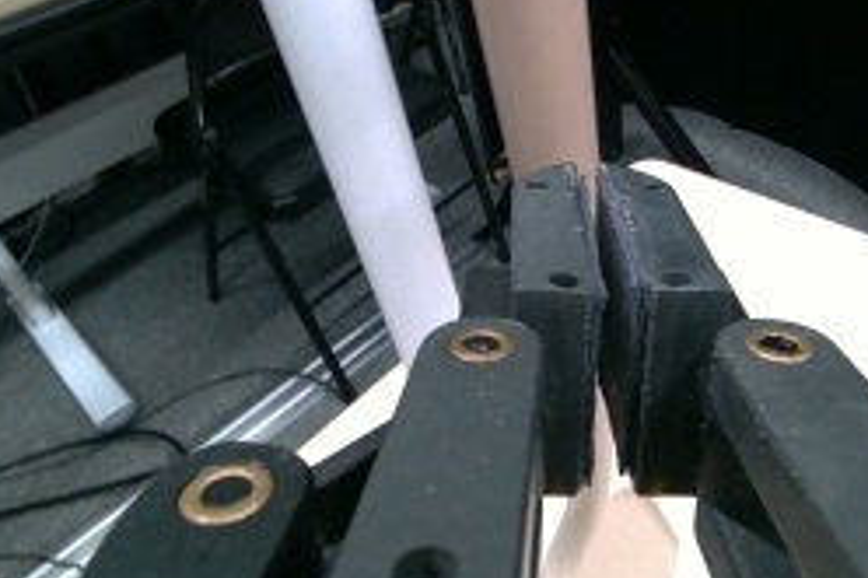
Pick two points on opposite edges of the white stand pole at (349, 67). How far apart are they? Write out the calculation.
Physical span ≈ 1.8 cm
Edges: (298, 87), (386, 53)
Apparent span = sqrt((386 - 298)^2 + (87 - 53)^2) = 94 px
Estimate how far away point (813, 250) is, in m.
0.598
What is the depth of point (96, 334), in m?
1.526
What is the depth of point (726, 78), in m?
1.591
